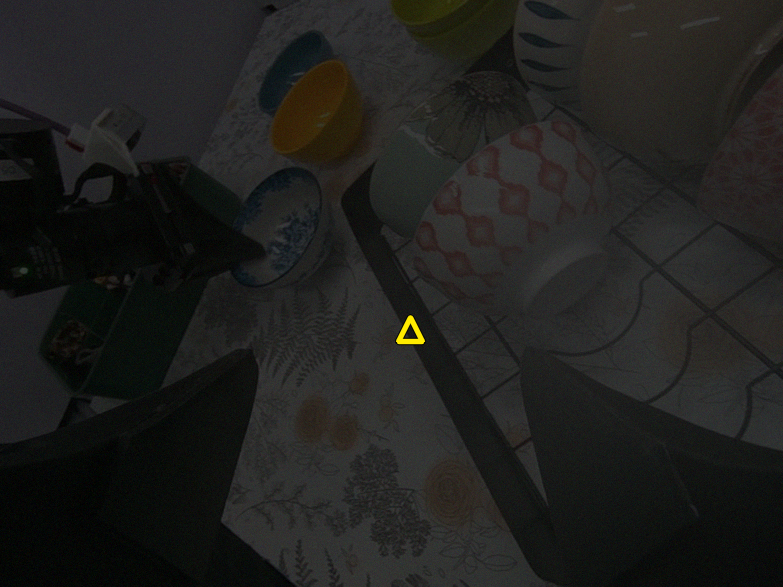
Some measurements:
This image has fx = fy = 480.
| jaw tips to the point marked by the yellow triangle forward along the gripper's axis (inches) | 4 |
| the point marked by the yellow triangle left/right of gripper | right |
